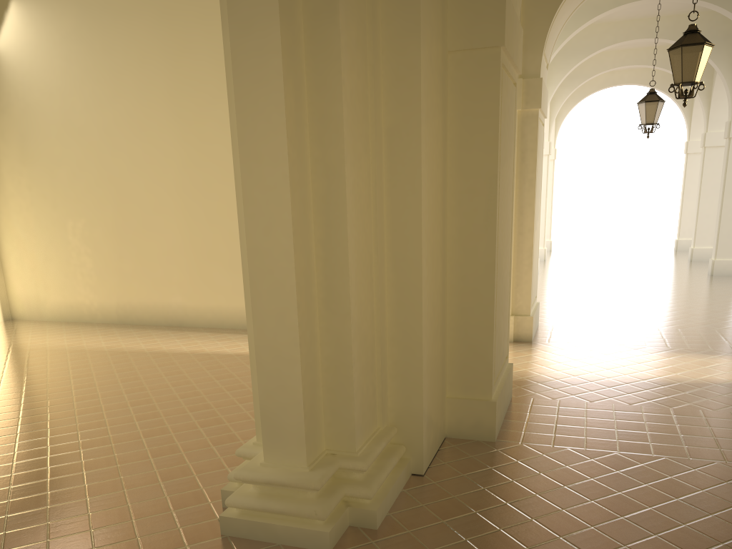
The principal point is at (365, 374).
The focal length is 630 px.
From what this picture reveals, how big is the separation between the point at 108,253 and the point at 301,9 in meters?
9.82

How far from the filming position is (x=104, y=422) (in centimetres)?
712

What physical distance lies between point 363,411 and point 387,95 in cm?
242

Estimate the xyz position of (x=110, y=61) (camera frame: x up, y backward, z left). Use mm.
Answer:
(5720, -11457, 4677)

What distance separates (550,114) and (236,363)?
16.4m

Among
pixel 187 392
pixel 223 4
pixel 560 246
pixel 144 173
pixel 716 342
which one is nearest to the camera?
pixel 223 4

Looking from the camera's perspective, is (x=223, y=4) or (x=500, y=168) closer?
(x=223, y=4)

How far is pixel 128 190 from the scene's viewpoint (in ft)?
39.6

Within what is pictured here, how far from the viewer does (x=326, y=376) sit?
15.4 feet

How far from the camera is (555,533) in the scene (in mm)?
4523

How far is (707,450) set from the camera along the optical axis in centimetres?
586

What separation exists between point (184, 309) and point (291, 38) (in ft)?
29.7

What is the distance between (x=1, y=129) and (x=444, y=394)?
11.6 m

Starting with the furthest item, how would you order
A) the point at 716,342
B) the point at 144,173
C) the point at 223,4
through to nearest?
the point at 144,173
the point at 716,342
the point at 223,4

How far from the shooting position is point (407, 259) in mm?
5042

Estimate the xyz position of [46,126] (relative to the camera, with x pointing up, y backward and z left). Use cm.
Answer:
(487, -1228, 628)

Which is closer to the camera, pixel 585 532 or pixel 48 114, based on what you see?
pixel 585 532

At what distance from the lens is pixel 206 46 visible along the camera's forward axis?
10791 millimetres

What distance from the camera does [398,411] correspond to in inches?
214

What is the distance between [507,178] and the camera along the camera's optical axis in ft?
20.5

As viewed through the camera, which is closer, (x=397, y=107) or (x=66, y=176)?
(x=397, y=107)

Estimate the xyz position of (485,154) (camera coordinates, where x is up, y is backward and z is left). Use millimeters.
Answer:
(1962, -5573, -1066)

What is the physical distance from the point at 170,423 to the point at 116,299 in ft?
22.5
